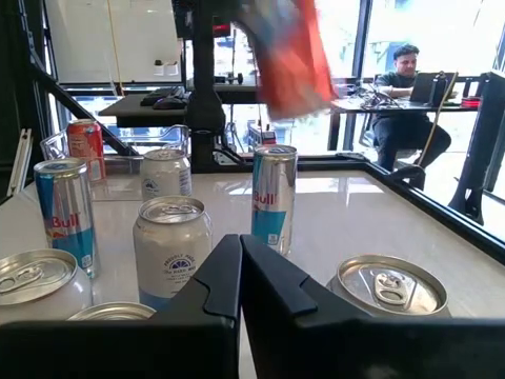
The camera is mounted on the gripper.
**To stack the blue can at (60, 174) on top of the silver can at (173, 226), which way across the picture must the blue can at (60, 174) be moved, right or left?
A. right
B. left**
A. right

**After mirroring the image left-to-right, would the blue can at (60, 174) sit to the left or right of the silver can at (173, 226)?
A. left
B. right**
B. right

